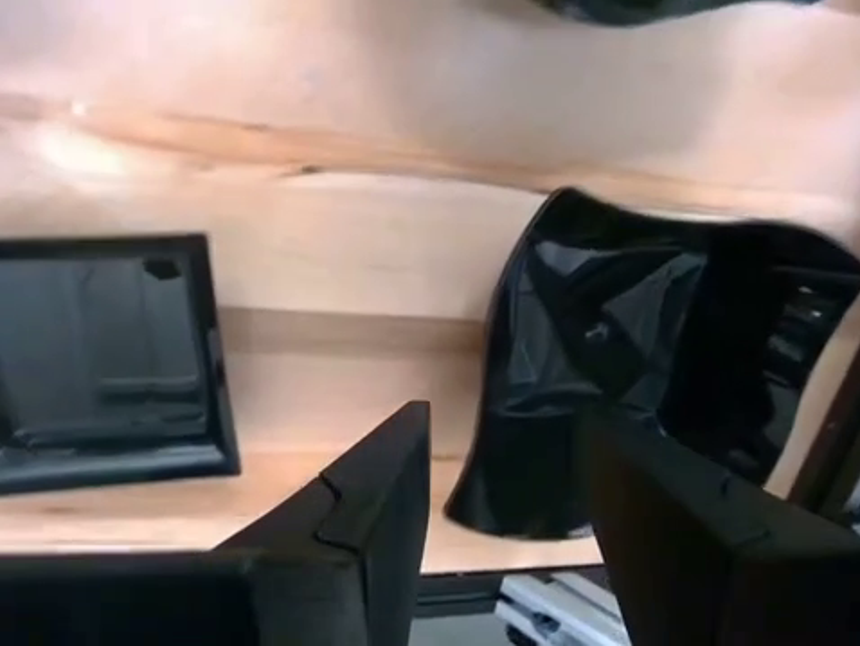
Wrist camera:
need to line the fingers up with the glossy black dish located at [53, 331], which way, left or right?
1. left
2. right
1.
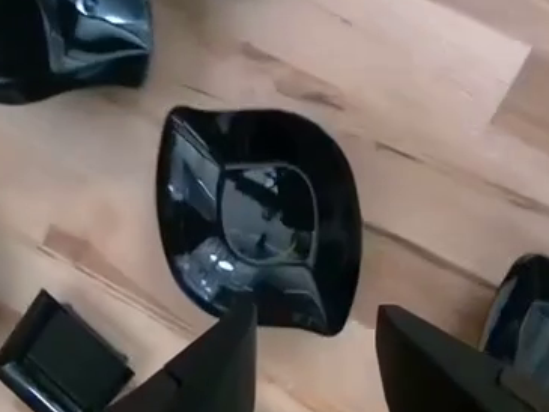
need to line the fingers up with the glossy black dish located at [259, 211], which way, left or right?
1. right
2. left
2.
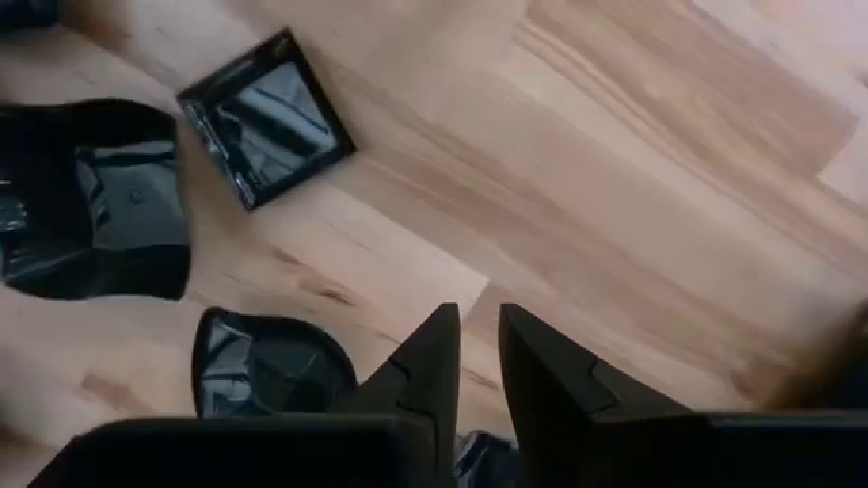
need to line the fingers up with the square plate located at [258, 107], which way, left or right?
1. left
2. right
1.
